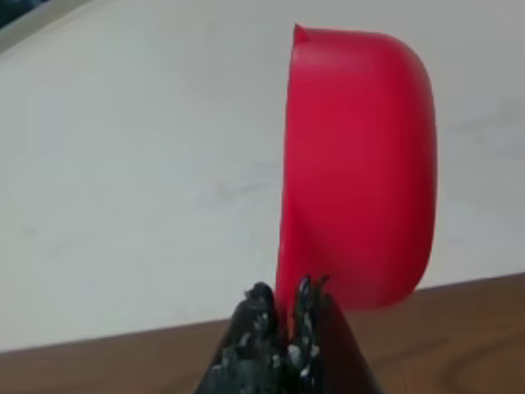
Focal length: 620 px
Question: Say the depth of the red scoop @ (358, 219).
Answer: around 0.104 m

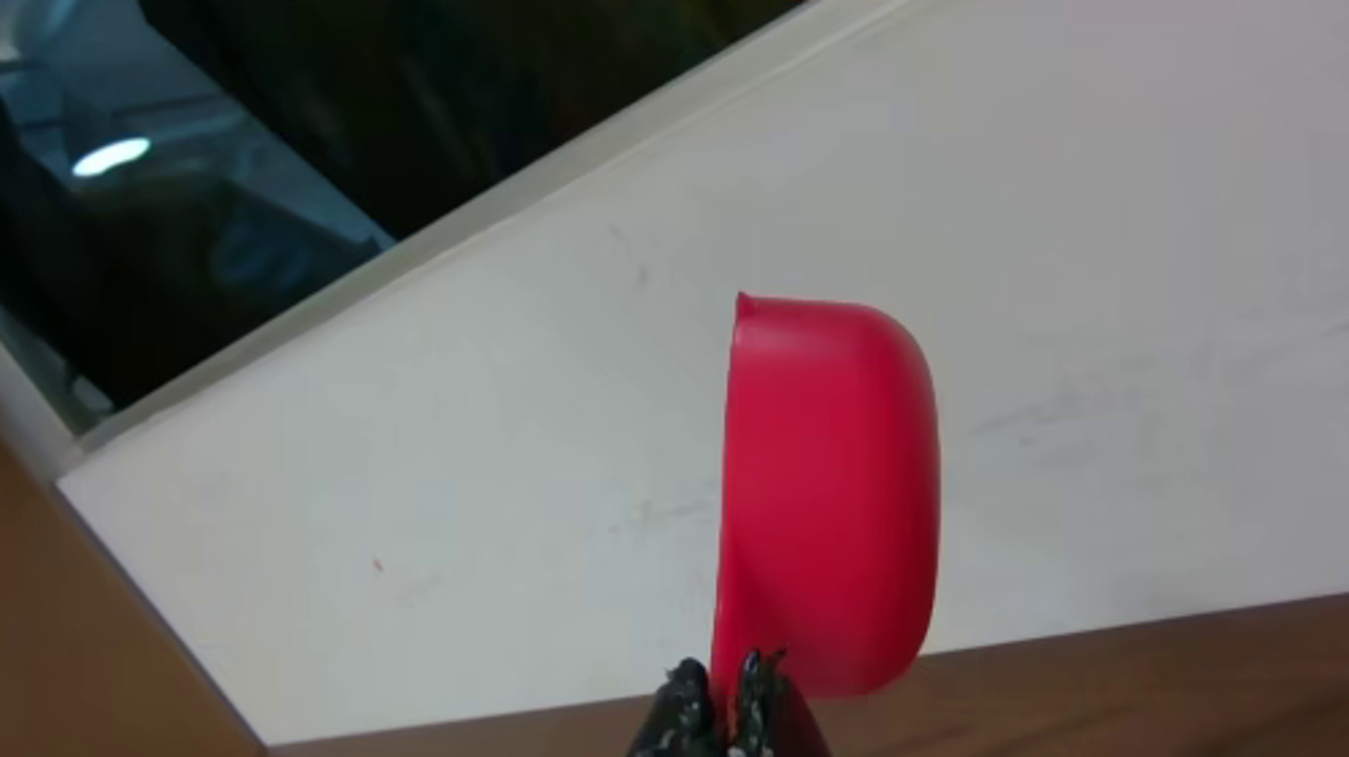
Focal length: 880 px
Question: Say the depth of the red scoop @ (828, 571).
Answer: around 0.105 m

